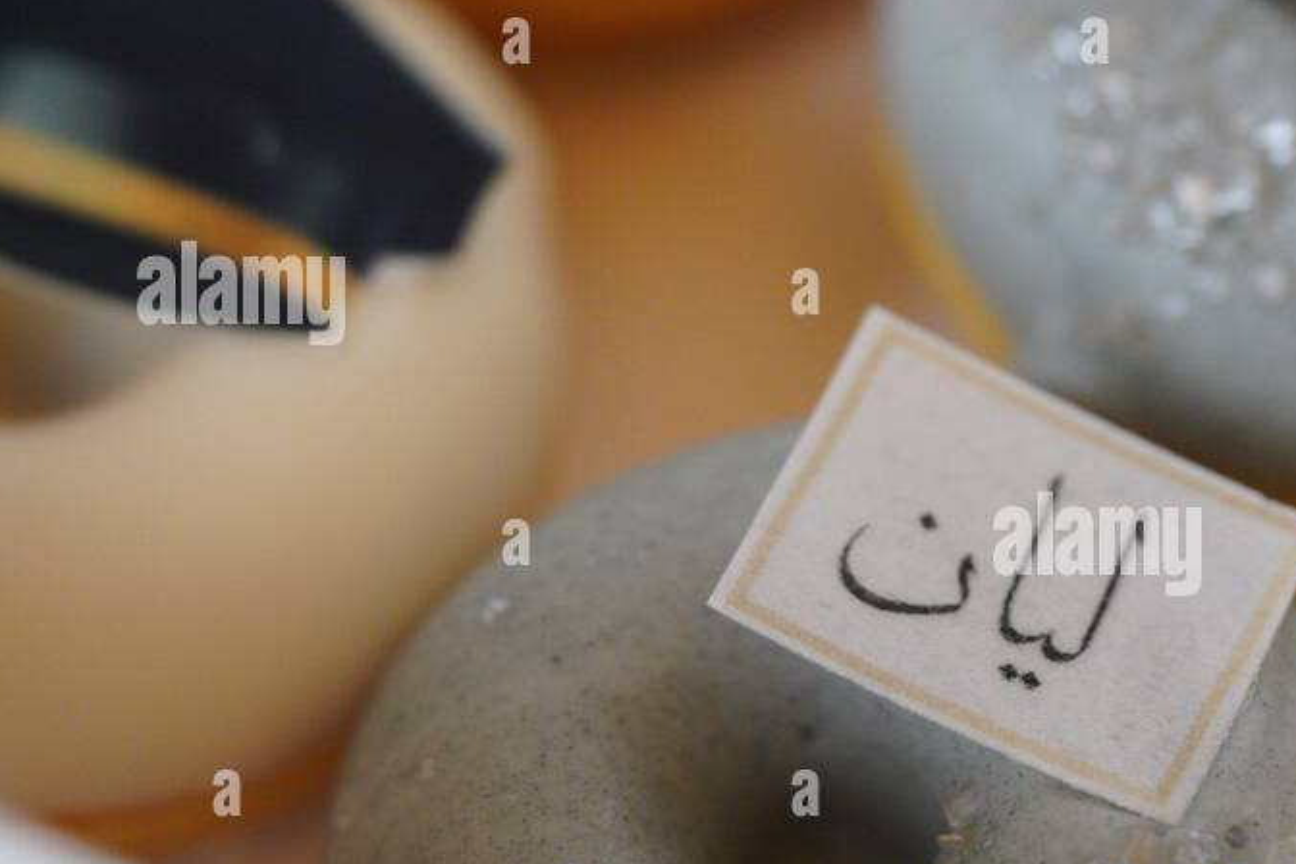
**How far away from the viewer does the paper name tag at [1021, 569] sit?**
About 9.1 inches

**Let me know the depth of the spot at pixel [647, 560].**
About 9.7 inches

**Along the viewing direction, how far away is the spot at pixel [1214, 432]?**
About 10.5 inches

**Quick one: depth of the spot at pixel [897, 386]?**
About 9.2 inches

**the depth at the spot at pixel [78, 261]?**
About 10.4 inches

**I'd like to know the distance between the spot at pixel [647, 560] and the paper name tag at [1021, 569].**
About 1.2 inches

